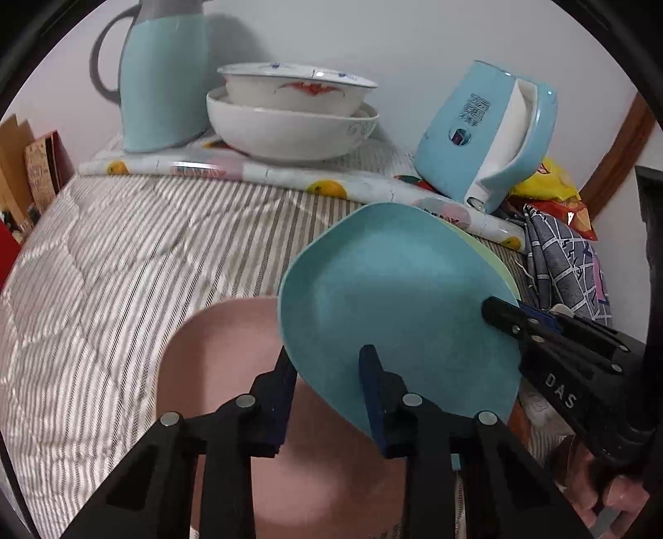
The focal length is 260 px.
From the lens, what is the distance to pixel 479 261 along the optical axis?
0.157 m

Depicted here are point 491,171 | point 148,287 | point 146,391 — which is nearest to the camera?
point 146,391

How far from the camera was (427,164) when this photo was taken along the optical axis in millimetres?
289

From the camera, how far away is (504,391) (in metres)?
0.114

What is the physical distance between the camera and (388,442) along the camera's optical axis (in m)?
0.066

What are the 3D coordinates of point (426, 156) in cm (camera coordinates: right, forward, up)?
(13.1, 28.5, 17.5)

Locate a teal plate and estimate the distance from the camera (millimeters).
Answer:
(398, 290), 155 millimeters

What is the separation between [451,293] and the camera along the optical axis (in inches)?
6.30

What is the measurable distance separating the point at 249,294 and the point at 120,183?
222 millimetres

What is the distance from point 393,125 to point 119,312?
0.433 m

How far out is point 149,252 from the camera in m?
0.169

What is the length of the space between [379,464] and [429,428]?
0.084 m

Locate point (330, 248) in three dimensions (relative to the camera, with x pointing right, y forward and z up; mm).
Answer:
(2, 140, 22)

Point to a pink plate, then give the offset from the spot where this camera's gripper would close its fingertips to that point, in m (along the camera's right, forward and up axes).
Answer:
[224,357], offset (-0.060, 0.005, -0.005)

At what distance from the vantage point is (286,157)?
21.6 centimetres

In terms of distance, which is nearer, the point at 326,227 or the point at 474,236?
the point at 326,227

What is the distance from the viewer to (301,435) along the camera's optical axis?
126 mm

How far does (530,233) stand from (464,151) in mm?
137

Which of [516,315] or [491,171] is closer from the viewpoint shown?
[516,315]
